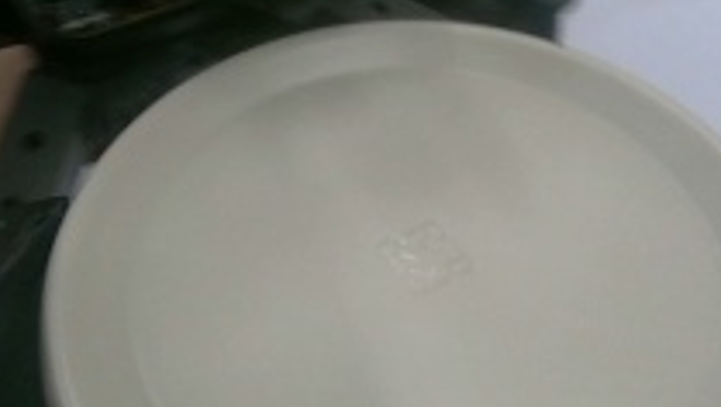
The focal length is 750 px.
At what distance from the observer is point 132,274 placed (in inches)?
2.90

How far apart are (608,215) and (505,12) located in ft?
0.206

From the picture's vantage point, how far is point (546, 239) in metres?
0.079

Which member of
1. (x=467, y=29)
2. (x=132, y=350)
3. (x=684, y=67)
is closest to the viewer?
(x=132, y=350)

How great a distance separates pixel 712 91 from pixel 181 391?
1.137 feet

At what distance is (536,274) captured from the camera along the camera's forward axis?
7.7 centimetres

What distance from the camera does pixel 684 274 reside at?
77 millimetres

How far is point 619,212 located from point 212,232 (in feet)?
0.143

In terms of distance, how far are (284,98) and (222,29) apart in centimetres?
3.6

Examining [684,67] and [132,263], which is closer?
[132,263]

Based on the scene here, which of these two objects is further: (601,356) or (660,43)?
(660,43)

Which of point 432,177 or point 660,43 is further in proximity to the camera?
point 660,43

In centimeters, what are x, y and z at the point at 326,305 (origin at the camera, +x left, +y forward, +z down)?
(0.3, 7.3, 1.0)

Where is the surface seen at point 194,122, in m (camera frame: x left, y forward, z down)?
(0.019, 0.085, -0.009)

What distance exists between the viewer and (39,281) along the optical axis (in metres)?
0.078

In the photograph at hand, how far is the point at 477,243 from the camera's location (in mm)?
79

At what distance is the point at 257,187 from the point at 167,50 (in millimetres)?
46

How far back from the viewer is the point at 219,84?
8.8 centimetres

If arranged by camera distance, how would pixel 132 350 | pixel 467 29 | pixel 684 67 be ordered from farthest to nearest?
1. pixel 684 67
2. pixel 467 29
3. pixel 132 350

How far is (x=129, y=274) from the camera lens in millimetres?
74

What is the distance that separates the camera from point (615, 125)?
8.8 cm

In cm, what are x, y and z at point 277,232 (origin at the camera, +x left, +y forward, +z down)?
(0.9, 7.8, 0.3)
